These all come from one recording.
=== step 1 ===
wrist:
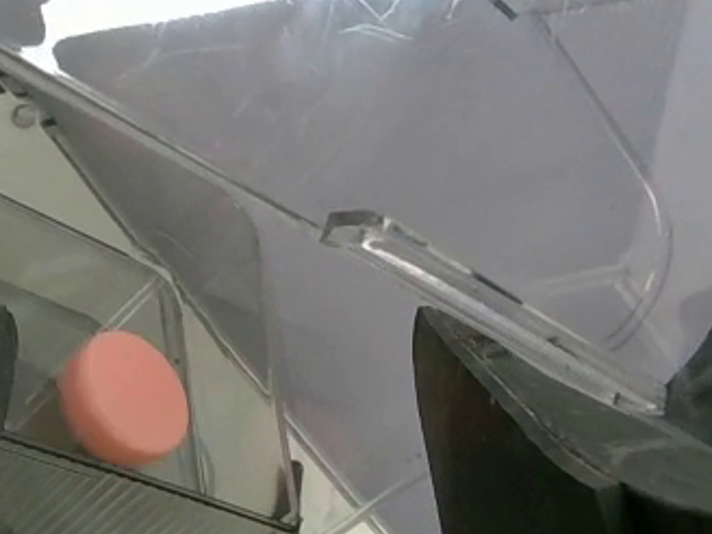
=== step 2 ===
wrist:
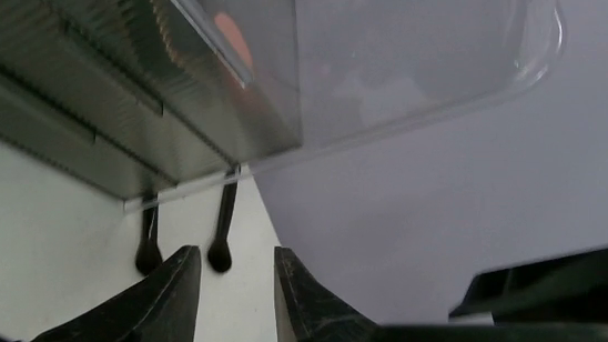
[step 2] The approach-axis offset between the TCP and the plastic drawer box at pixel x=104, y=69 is 4.2 inches.
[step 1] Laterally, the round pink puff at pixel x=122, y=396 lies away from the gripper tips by 1.6 inches to the left.
